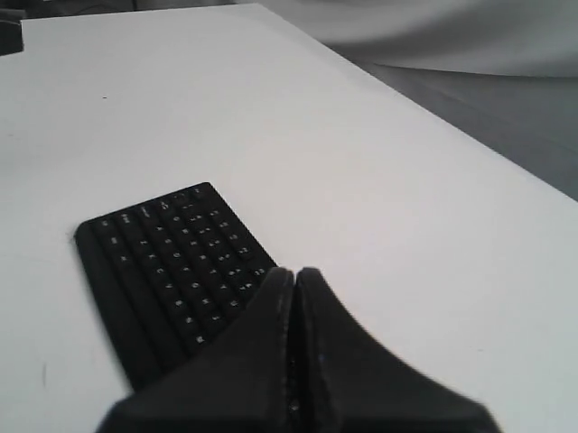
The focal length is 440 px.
forward distance from the gripper tips along the tool axis to the keyboard at (172, 262) = 25 centimetres.
the keyboard at (172, 262) side-to-side offset from the fingertips = Left by 10 centimetres.
